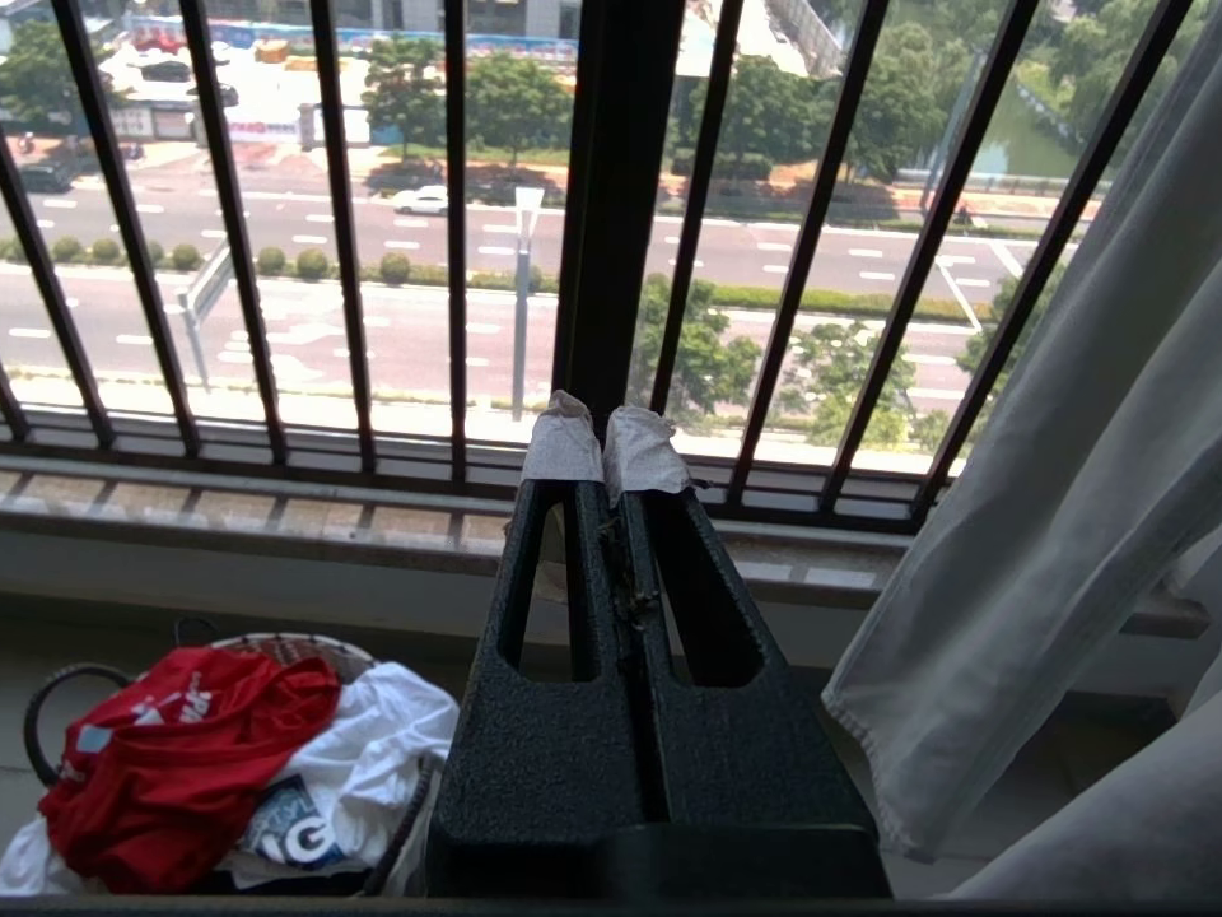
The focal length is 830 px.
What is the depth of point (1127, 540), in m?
0.471
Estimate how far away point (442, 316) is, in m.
1.024
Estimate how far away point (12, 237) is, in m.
0.992
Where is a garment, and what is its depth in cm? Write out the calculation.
Location: (177, 749)
Opposite edges: (112, 697), (253, 809)
Span in the image = √((253 - 112)² + (809 - 697)²) = 180 px
Physical span ≈ 17.3 cm
Depth = focal length · physical span / span in the image = 830 · 17.3 / 180 = 79.8 cm
